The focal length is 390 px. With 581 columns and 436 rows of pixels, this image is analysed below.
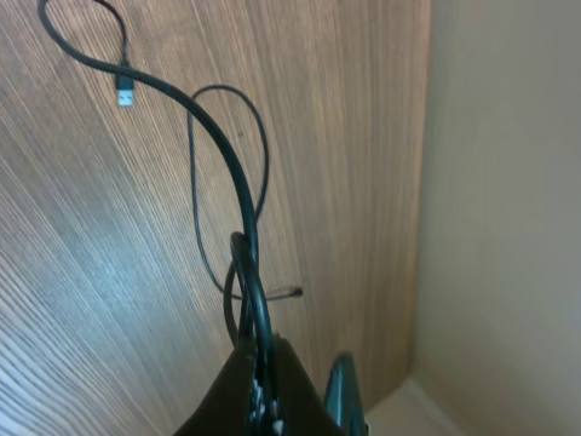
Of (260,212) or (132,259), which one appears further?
(260,212)

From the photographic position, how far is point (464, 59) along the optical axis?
18.32 inches

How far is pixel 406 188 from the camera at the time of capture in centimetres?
59.7

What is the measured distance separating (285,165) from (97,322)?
0.264 m

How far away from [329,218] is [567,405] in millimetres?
461

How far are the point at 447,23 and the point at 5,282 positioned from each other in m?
0.532

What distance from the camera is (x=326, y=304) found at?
0.626 m

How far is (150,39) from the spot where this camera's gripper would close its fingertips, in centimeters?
29.6

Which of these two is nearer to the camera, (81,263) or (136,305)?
(81,263)

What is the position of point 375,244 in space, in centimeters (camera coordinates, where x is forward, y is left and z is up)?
(62.1, -13.2, -4.1)

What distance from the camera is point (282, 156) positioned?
0.439m

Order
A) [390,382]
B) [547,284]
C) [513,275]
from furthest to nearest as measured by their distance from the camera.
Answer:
[390,382] → [513,275] → [547,284]

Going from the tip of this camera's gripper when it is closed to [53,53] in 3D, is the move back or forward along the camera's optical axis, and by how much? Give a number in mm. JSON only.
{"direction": "forward", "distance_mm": 180}

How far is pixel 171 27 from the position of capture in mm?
312

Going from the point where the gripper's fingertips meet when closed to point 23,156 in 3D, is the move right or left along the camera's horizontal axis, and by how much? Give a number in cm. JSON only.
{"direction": "left", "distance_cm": 20.2}

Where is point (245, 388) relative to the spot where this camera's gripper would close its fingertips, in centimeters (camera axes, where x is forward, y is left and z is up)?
(-2.7, 0.1, 0.4)

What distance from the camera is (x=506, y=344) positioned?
0.646 metres

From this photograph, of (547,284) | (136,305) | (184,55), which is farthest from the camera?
(547,284)

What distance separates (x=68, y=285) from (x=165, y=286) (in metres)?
0.100

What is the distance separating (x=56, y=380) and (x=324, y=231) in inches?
14.31

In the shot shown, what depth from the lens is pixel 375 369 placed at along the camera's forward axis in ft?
2.789

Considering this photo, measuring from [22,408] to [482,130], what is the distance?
0.613 metres

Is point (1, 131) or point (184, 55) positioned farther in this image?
point (184, 55)

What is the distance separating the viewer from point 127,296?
408 millimetres

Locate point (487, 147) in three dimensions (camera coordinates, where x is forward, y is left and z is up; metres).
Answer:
(0.498, -0.243, 0.088)

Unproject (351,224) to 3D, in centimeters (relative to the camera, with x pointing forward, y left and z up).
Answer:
(56.6, -8.6, -1.0)

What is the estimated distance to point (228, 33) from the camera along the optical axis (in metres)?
0.341
